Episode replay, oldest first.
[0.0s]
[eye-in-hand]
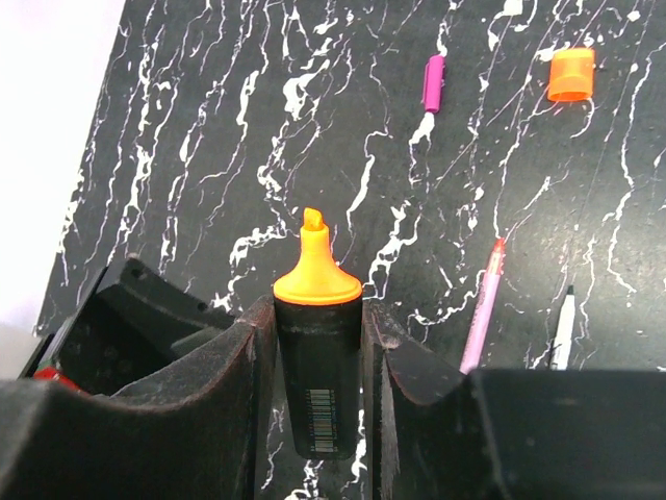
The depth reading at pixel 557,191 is 31 centimeters.
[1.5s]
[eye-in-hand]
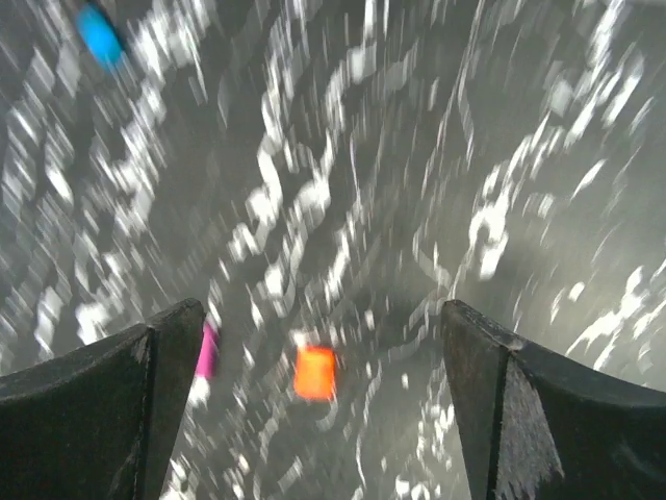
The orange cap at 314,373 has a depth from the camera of 32 centimeters.
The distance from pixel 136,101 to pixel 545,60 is 34 centimeters.
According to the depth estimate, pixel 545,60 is 30 centimeters from the camera.
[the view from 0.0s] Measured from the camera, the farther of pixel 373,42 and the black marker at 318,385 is pixel 373,42.
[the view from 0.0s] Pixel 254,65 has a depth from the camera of 43 centimeters.
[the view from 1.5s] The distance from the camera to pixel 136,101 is 41 centimeters.
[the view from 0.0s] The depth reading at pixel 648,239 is 28 centimeters.
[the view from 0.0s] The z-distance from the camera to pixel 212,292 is 42 centimeters.
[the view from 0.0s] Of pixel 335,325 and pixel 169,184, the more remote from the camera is pixel 169,184.
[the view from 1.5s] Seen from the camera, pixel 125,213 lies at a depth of 41 centimeters.
